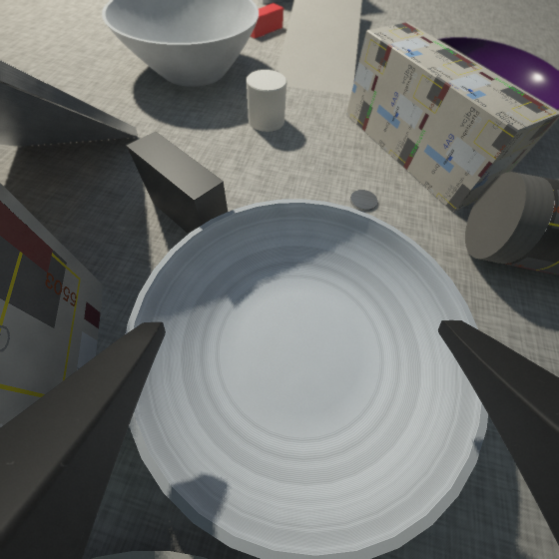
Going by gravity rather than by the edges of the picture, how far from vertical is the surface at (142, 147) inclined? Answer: around 90 degrees
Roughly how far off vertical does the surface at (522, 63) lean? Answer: around 33 degrees
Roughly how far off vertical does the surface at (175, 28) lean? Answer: around 39 degrees
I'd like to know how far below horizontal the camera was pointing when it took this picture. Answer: around 60 degrees
